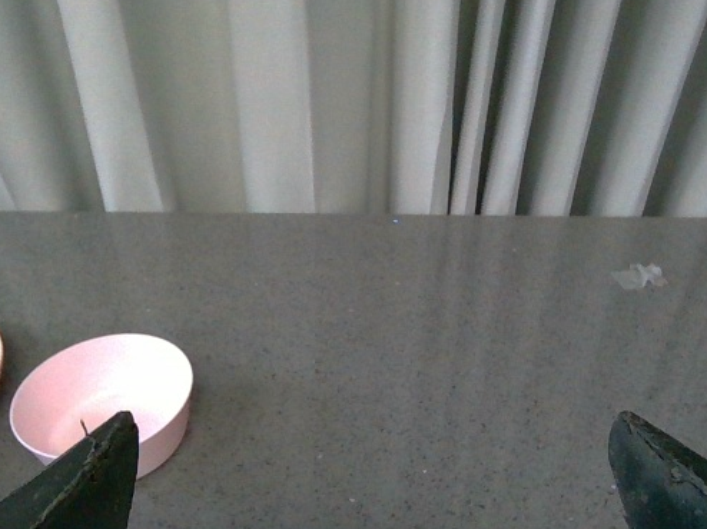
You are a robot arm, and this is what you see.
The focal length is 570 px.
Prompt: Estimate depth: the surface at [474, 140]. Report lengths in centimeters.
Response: 67.1

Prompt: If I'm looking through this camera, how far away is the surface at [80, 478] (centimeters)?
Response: 7.6

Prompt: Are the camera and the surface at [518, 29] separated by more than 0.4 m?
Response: yes

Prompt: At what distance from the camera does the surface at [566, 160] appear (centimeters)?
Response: 68.4

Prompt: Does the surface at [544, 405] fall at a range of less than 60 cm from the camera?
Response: yes

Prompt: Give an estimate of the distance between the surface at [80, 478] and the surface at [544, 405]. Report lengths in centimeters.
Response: 40.9

